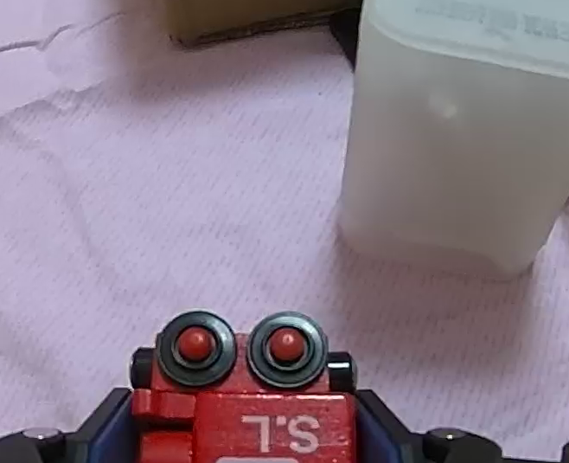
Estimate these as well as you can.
Input: Give me the depth of the point at [521, 403]. In centimetres, please. Just the number.
Output: 16.4
Input: Quick check: how far is the point at [521, 403] from the point at [393, 458], in centimetres? Just the number.
Output: 7.1
Input: How far is the point at [519, 70] from me, looking through this camera, in centimetres? Just the number.
Output: 12.6
Input: From the camera's viewpoint, is the point at [393, 458] closer in than the point at [236, 356]?
Output: yes
Input: How far into the scene is the point at [374, 311], counting from the camera, in centimetres? Just the number.
Output: 18.0
Input: What is the direct line distance between the point at [143, 78] and the point at [519, 70], in centimetres? Just the number.
Output: 15.1
Input: Tell me how far into the scene the point at [143, 78] sits, measured from the camera. In centimetres, please. Just the number.
Output: 23.5
